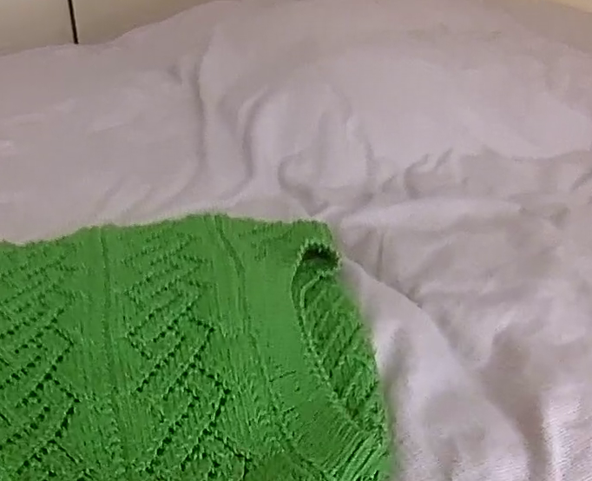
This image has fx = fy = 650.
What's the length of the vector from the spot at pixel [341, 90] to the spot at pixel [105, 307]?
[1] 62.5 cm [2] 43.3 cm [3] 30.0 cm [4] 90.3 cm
2

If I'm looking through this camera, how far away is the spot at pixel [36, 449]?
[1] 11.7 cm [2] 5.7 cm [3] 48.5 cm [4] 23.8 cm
4

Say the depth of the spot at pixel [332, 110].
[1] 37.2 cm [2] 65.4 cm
2

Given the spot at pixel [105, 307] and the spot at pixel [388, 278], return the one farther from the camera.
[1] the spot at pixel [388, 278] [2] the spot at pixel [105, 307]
1

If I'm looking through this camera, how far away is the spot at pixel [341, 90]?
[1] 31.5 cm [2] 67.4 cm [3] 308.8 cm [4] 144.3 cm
2

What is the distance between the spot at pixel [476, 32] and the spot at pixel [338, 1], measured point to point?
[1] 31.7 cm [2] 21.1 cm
2

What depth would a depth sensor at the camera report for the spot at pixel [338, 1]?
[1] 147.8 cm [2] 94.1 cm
2

